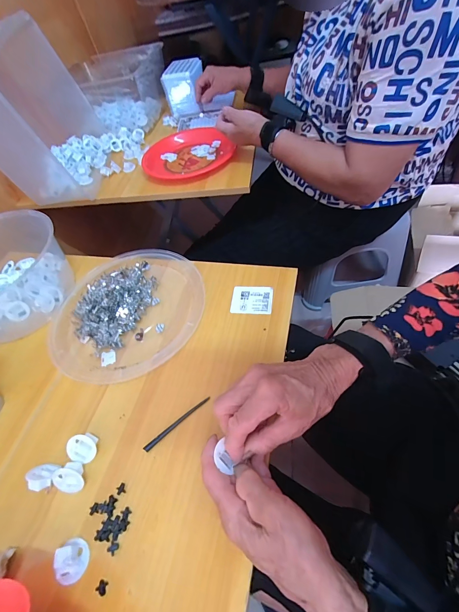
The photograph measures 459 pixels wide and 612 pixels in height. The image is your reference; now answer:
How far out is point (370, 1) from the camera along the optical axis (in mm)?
367

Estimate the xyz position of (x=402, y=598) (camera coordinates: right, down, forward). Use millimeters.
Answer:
(129, 219, 214)

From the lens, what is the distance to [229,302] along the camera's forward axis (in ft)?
1.373

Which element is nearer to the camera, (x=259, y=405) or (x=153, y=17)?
(x=259, y=405)

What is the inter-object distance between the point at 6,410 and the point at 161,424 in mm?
215

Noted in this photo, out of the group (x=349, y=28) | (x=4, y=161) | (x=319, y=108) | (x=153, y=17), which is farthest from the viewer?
(x=153, y=17)

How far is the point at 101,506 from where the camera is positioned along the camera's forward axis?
0.289 metres

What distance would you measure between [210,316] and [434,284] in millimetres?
263

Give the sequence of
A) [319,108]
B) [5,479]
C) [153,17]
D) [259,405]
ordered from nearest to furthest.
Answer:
[259,405]
[5,479]
[319,108]
[153,17]

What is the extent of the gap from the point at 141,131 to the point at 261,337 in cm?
67.9

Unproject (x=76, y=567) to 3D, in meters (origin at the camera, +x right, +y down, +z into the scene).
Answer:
(-0.138, 0.237, 0.259)

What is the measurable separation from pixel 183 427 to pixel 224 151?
613mm

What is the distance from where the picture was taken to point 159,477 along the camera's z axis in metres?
0.299

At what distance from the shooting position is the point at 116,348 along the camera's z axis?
1.300 feet

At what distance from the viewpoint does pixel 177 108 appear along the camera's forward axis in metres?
0.777

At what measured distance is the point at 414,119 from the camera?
0.398m

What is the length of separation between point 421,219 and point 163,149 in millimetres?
765

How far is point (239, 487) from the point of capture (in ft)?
0.796

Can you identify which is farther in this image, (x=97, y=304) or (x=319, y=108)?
(x=319, y=108)

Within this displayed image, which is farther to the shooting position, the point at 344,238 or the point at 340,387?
the point at 344,238

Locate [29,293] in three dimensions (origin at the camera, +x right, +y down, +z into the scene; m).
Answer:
(-0.328, -0.021, 0.469)

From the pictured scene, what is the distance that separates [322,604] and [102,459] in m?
0.238

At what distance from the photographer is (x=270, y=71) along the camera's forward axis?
27.03 inches
